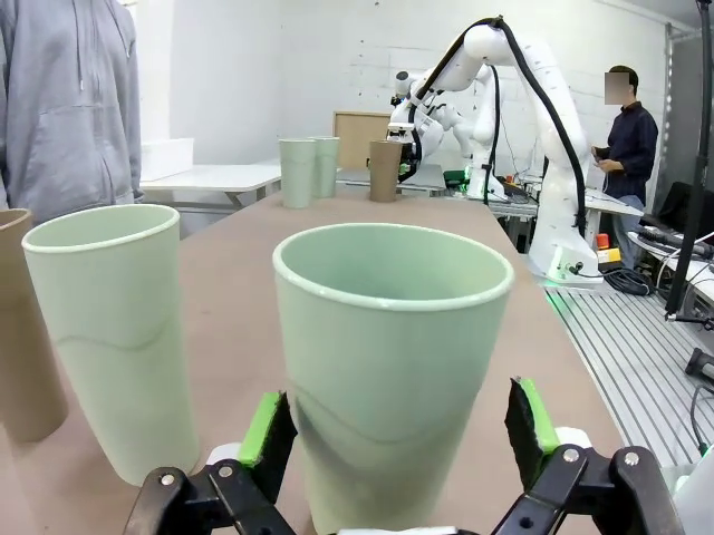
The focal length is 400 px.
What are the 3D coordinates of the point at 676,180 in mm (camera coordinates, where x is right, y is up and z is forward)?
(2794, 974, 2788)

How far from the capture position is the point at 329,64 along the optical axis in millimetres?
3372

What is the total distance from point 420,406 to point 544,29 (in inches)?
154.84

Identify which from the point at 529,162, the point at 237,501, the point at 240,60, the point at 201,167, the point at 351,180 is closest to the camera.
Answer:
the point at 237,501

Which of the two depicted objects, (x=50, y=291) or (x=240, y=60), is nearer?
(x=50, y=291)

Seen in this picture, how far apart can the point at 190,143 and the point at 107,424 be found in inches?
68.38

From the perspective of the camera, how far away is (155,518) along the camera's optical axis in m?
0.075

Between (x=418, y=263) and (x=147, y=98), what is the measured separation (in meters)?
2.229

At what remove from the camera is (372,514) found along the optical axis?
0.155m

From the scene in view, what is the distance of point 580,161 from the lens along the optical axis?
810 mm

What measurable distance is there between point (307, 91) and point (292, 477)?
3.843 m

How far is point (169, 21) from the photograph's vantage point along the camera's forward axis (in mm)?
1602

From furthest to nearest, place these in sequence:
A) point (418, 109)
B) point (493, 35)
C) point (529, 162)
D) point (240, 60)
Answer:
point (529, 162) > point (240, 60) > point (418, 109) > point (493, 35)

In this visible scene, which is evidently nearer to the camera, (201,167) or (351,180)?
(201,167)

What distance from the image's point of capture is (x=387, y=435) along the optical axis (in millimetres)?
129

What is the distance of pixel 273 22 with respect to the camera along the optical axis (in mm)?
2917

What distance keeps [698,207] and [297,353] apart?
2.243ft

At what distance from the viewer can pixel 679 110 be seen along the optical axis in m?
2.624

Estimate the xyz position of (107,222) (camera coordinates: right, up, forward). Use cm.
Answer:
(-15.7, 4.0, 20.8)

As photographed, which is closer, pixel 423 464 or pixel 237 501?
pixel 237 501

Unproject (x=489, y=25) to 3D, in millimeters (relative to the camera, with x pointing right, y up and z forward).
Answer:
(297, 636, 801)

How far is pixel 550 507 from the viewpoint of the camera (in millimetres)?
70

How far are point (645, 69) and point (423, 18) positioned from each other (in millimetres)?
2172
